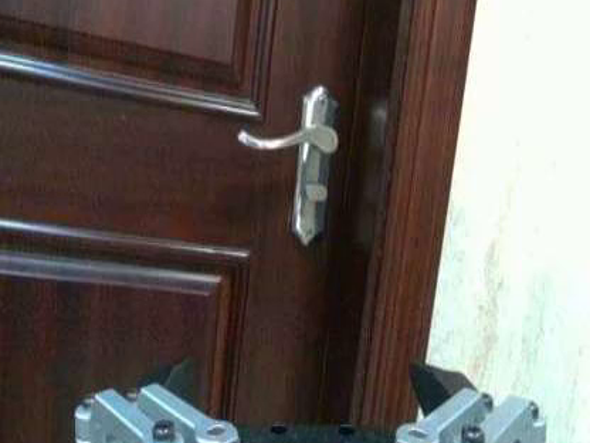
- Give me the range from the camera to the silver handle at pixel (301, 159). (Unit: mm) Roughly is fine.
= 571
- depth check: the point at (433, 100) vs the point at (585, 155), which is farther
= point at (585, 155)
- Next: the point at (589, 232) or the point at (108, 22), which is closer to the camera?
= point at (108, 22)
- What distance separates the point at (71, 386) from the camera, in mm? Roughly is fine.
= 549
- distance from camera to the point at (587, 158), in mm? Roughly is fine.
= 590
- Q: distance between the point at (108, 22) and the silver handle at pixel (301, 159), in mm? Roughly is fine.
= 249
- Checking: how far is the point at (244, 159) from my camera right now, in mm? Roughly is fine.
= 561
